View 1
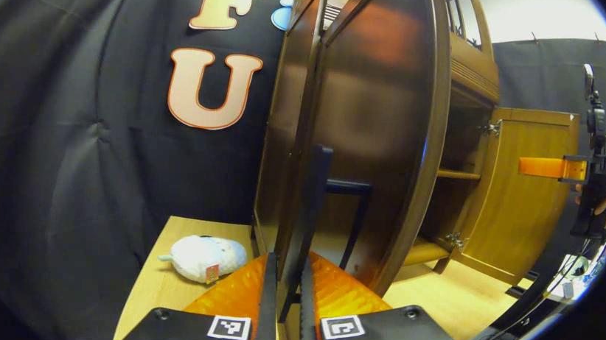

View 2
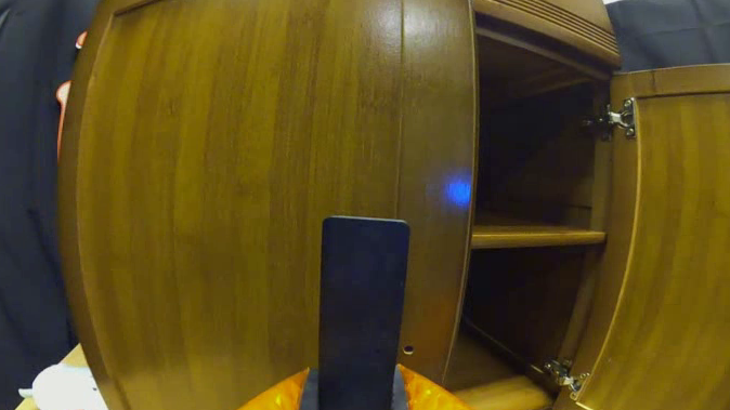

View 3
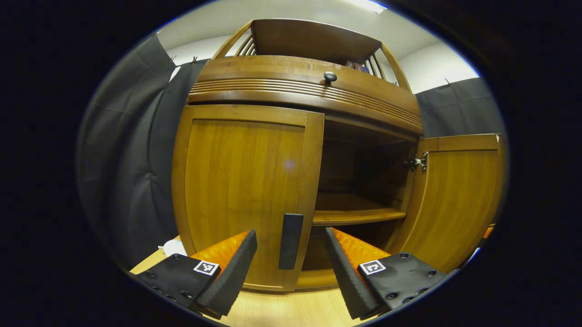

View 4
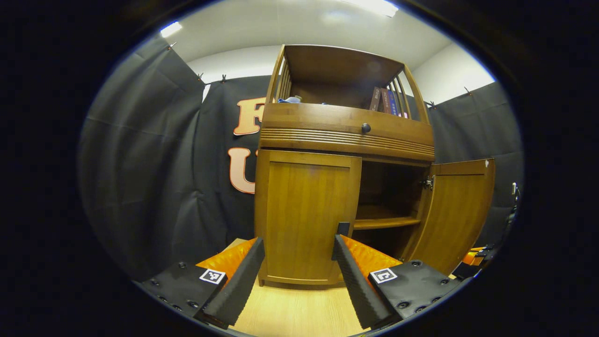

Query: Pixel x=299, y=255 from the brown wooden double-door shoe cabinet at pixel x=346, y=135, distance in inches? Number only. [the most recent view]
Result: 16.8
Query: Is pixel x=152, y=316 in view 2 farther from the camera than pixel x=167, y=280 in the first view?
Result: no
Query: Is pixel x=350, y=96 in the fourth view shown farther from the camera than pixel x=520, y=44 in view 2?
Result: yes
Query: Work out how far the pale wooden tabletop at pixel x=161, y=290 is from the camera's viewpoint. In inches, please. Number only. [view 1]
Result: 14.8
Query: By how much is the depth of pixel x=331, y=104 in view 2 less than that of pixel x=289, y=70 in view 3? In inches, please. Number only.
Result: 2.9
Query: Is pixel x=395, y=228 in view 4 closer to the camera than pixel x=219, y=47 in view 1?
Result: yes
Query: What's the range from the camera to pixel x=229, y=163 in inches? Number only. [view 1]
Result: 32.1
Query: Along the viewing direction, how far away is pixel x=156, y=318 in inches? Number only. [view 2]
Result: 7.5
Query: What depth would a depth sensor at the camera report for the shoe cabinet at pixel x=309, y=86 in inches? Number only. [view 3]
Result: 9.4
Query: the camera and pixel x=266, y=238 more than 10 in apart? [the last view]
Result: yes
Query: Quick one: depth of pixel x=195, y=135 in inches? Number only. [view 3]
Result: 8.9
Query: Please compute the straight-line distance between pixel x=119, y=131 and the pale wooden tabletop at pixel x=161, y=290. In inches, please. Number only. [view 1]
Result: 25.0
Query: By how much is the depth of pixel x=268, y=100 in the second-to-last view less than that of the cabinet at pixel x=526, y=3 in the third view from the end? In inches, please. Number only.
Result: 1.8
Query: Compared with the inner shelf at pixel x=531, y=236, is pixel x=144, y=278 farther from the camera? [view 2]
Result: no
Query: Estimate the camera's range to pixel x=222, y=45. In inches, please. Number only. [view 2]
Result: 6.6
